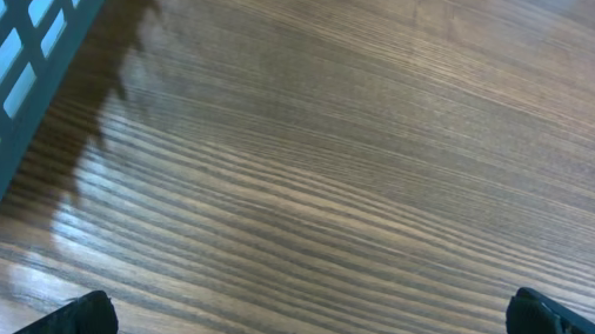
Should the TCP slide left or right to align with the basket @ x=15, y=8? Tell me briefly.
It's left for the basket.

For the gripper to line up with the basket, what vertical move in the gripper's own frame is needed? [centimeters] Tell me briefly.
Just 6.6 centimeters up.

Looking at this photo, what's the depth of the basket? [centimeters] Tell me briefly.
Roughly 15.2 centimeters from the viewpoint.

